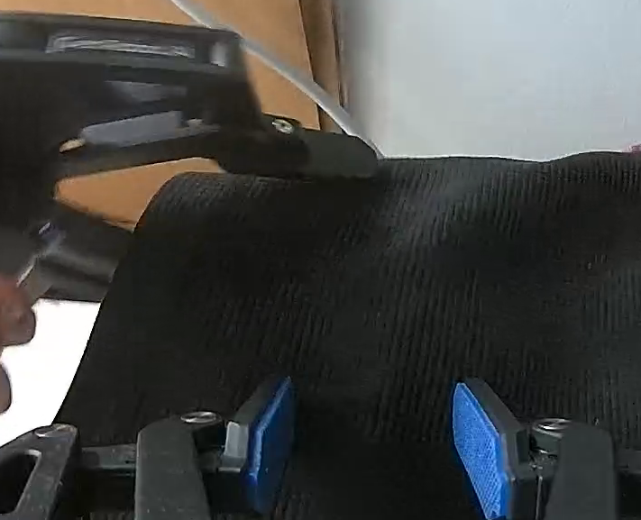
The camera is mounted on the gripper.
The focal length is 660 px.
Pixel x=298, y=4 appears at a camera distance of 31.0 cm.
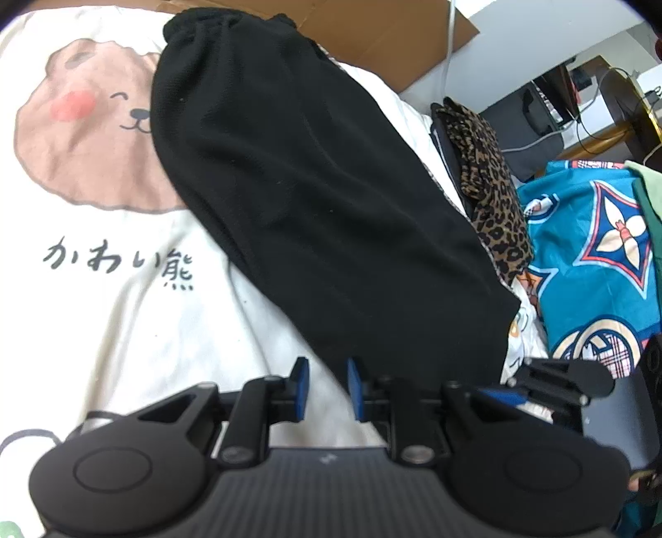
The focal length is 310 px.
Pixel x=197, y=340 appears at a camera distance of 15.4 cm.
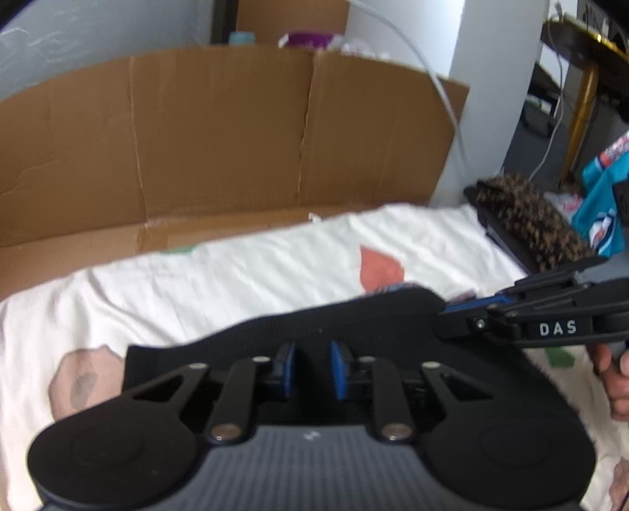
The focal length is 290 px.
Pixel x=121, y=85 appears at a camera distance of 22.3 cm.
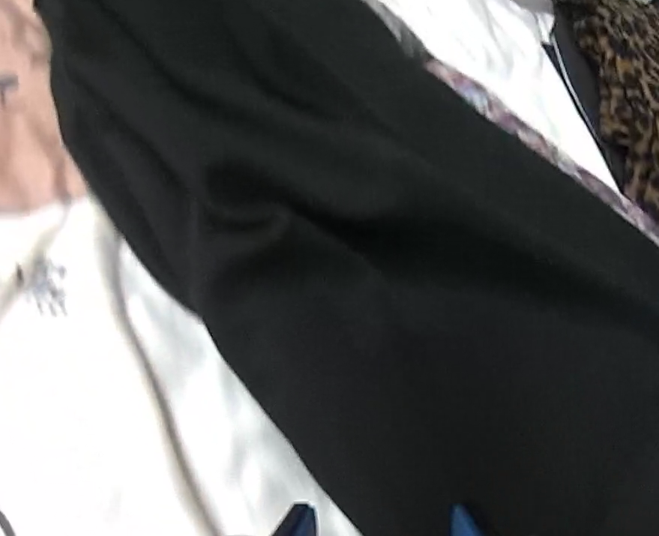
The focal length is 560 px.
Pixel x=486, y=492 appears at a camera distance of 22.8 cm.
